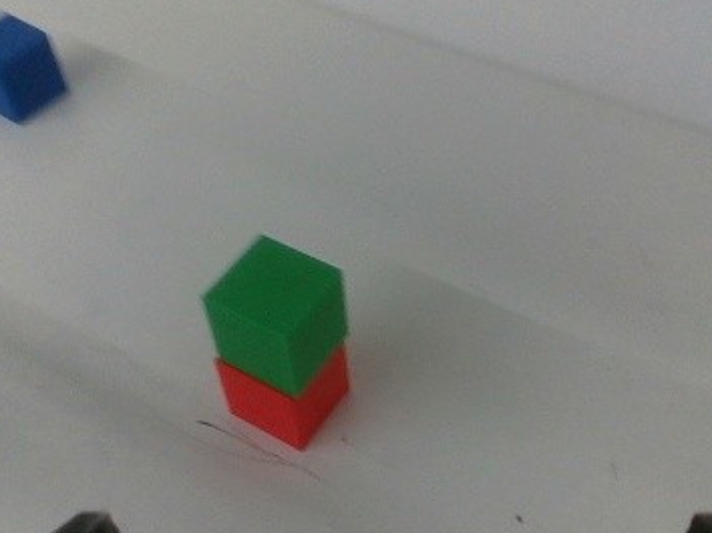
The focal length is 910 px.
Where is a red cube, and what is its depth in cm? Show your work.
Pixel: (288, 405)
Opposite edges: (229, 408), (347, 393)
Size in the image = √((347 − 229)² + (408 − 393)²) = 119 px
Physical size ≈ 6.5 cm
Depth = focal length × physical size / size in the image = 910 × 6.5 / 119 = 49.7 cm
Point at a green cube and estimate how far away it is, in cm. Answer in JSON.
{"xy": [278, 312], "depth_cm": 40.4}
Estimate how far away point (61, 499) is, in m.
0.487
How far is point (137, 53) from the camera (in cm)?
72.4
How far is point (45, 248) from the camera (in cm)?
60.0
